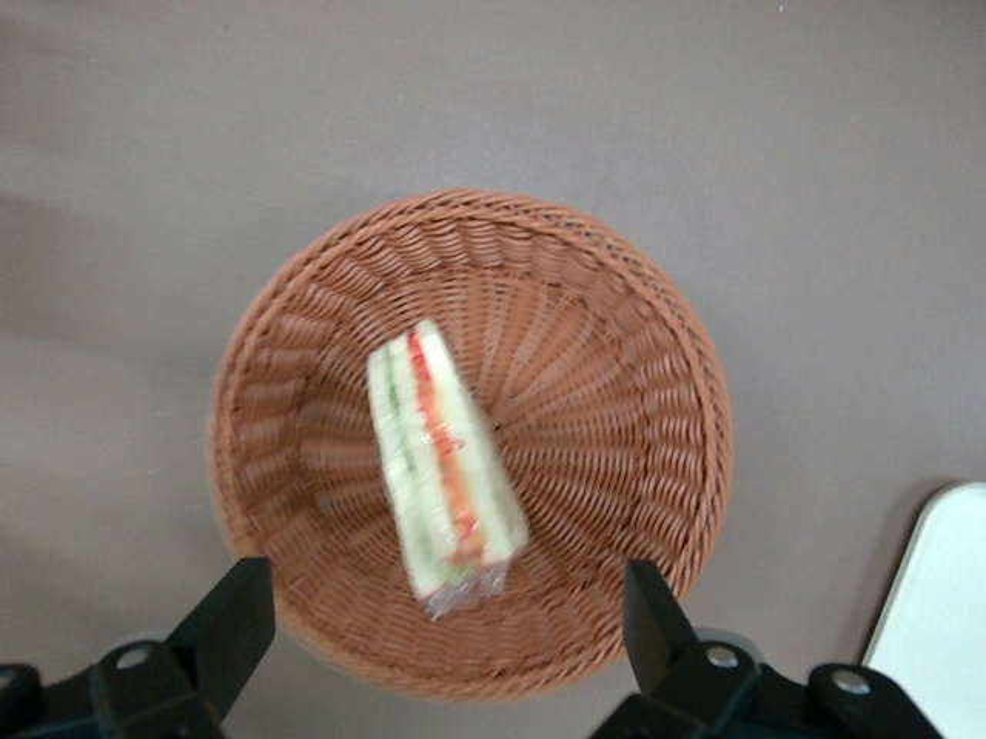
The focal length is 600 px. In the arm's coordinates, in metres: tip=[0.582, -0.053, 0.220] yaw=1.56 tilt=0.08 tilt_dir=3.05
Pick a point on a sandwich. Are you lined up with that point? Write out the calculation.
Sandwich: pixel (439, 465)
Where the gripper would land: (469, 462)
Gap right in the picture ≈ -0.015 m
Gap up in the picture ≈ -0.001 m
Picture right, in the arm's axes = (cos(yaw), sin(yaw)) = (cos(1.56), sin(1.56)) = (0.011, 1.000)
Picture up, in the arm's axes = (-sin(yaw), cos(yaw)) = (-1.000, 0.011)
Move = gap right × picture right + gap up × picture up = -0.015 × (0.011, 1.000) + (-0.001) × (-1.000, 0.011) = (0.001, -0.015) m
New position = tip + move = (0.582, -0.053) + (0.001, -0.015) = (0.583, -0.068) m
Length of the move = √(0.001² + (-0.015)²) = 0.015 m
Lined up (within 0.02 m)? 0.015 < 0.02, so yes
